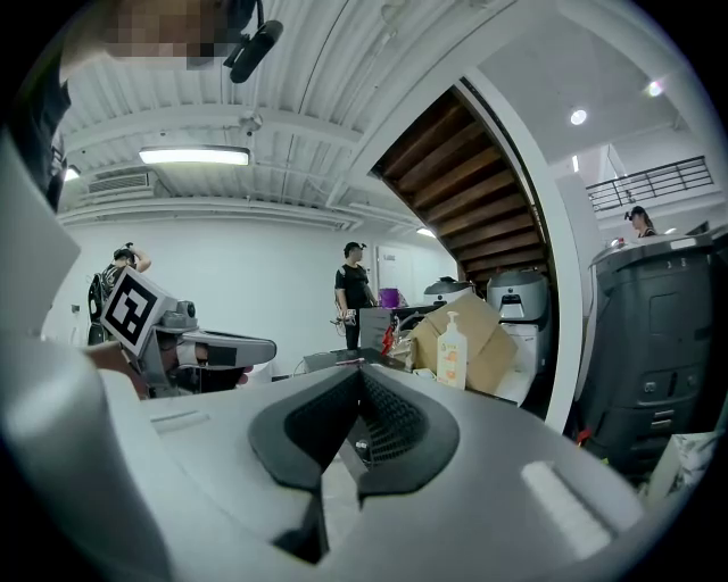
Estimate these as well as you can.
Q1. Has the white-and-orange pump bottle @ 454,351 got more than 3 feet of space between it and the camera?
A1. Nope.

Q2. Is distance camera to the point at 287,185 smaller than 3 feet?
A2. Nope.

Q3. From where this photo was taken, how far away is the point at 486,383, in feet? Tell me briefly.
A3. Estimated at 1.9 feet.

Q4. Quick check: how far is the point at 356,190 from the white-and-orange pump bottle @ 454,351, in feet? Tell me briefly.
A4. Around 8.1 feet, point to point.

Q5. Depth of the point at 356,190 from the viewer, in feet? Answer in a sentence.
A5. It's roughly 7.7 feet from the lens.

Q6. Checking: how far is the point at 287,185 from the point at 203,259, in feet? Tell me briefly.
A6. approx 5.7 feet

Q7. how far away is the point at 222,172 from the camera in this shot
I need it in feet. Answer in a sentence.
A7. I'd say 5.4 feet.

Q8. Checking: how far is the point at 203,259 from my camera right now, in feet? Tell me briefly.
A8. Roughly 6.8 feet from the viewpoint.

